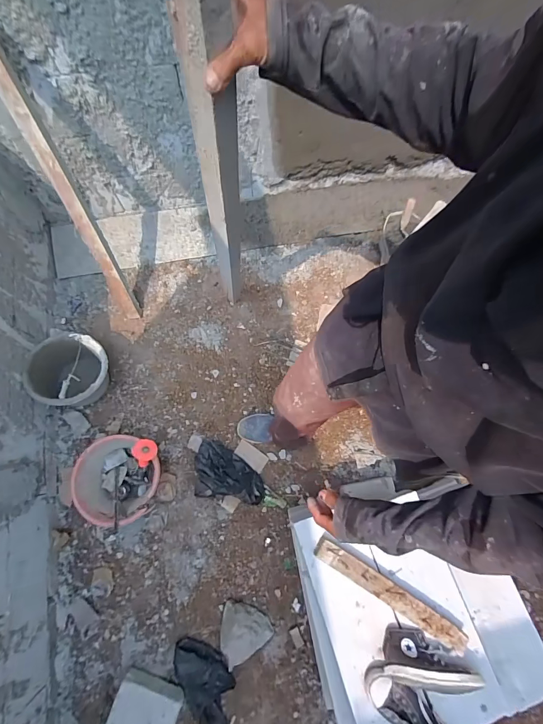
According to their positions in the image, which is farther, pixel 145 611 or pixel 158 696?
pixel 145 611

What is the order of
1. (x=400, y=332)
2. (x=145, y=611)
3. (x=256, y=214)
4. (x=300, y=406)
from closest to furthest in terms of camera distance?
1. (x=400, y=332)
2. (x=300, y=406)
3. (x=145, y=611)
4. (x=256, y=214)

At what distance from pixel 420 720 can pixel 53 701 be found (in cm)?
115.3

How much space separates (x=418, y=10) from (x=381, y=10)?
0.112m

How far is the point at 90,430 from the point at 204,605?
775mm

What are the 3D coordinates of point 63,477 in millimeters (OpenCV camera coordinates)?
(-819, 453, 1362)

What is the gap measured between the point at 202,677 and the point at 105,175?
183.1cm

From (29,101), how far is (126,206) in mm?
496

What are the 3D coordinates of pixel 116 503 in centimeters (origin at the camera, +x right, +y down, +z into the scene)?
(-55.2, 50.5, 123.2)

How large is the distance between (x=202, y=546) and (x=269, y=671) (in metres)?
0.450

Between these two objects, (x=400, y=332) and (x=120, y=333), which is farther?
(x=120, y=333)

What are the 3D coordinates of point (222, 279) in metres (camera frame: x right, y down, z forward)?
(-0.218, -0.366, 1.530)

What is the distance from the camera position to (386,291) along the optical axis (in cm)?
43.7

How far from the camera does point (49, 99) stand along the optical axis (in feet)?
3.557

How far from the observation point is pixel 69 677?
1.185 m

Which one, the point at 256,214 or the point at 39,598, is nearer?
the point at 39,598

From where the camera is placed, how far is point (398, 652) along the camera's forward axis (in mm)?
913

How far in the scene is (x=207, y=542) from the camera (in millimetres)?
1274

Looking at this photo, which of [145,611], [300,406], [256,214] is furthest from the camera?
[256,214]

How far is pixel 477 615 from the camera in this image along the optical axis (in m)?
1.026

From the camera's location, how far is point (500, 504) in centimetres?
44.0

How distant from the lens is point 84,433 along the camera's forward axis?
4.492ft

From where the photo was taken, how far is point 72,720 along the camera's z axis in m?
1.158
